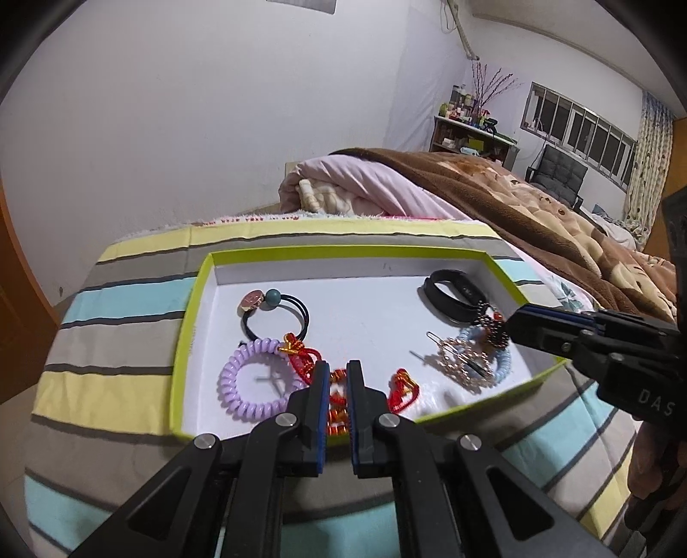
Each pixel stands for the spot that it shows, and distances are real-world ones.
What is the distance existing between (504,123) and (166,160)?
2.643 meters

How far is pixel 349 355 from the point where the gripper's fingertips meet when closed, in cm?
5.3

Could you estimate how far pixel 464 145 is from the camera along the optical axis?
192.6 centimetres

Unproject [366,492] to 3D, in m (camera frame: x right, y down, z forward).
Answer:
(0.014, 0.106, 0.117)

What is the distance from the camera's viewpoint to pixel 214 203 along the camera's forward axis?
106.5 centimetres

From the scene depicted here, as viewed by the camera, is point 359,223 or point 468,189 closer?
point 359,223

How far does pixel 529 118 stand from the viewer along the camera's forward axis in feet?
4.973

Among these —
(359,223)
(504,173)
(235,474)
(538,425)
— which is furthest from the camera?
(504,173)

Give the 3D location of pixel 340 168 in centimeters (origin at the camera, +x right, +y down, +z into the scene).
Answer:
(0.0, -29.4, 54.2)

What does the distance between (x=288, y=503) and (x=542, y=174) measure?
2619 mm

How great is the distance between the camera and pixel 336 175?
0.544m

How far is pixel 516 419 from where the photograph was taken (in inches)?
6.01

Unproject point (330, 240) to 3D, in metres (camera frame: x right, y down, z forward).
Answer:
(-0.012, -0.067, 0.290)

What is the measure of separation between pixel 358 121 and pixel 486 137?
1.311 metres

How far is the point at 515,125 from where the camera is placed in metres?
1.631

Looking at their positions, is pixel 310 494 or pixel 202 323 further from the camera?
pixel 202 323

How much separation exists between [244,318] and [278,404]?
0.244 ft

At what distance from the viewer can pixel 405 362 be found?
0.184 metres

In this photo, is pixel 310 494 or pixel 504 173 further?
pixel 504 173

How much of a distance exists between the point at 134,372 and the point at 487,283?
338mm

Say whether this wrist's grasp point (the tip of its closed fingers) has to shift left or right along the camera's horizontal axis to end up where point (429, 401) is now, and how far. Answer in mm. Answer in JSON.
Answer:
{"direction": "right", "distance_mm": 60}

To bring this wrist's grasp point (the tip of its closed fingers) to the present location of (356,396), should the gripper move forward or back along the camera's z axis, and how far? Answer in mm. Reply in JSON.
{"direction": "back", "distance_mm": 38}

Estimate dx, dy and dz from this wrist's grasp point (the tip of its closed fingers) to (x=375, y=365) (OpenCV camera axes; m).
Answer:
(0.025, 0.011, 0.049)

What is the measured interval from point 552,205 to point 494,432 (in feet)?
3.500

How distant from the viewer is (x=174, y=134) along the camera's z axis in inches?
28.65

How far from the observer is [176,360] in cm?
12.3

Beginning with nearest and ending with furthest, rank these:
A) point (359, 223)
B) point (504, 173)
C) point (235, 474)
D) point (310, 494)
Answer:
point (235, 474)
point (310, 494)
point (359, 223)
point (504, 173)
